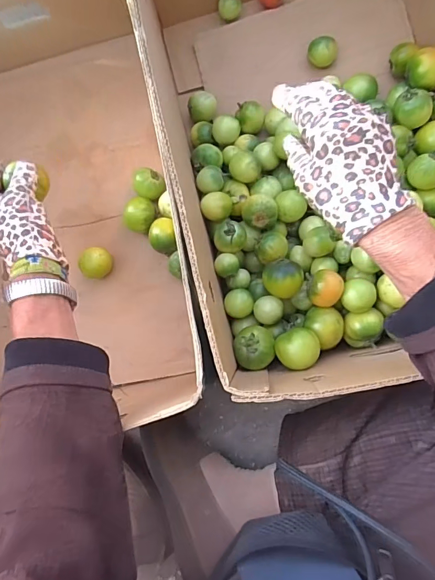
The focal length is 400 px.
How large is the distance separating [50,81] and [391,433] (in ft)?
2.181

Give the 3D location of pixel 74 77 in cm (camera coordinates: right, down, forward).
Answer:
(-22.0, -32.6, 60.8)

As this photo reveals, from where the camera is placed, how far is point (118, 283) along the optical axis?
0.555m

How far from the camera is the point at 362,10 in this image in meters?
0.543

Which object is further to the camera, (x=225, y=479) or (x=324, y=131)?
(x=225, y=479)

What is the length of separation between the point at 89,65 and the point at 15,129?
5.89 inches

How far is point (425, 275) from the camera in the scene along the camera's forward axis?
0.279 m

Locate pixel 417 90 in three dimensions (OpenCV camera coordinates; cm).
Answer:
(23.8, -23.6, 46.9)

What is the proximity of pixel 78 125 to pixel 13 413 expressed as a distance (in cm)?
45.8

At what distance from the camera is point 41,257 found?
0.357 metres

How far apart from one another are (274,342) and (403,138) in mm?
280

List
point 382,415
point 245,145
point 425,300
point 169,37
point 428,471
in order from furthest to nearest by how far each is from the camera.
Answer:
point 169,37
point 245,145
point 382,415
point 428,471
point 425,300

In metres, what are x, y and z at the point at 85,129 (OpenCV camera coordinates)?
(-0.199, -0.242, 0.597)

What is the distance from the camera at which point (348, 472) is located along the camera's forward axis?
0.385 m

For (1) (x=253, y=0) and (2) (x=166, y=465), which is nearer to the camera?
(2) (x=166, y=465)

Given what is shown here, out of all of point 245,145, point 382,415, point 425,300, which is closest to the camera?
point 425,300

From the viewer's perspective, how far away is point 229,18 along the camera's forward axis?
22.60 inches

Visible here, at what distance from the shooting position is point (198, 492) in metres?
0.437

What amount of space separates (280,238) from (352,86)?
235 mm

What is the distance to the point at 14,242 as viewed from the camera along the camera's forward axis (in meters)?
0.359

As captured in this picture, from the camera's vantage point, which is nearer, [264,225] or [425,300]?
[425,300]

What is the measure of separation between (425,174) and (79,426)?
0.431 meters

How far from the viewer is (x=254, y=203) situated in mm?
456
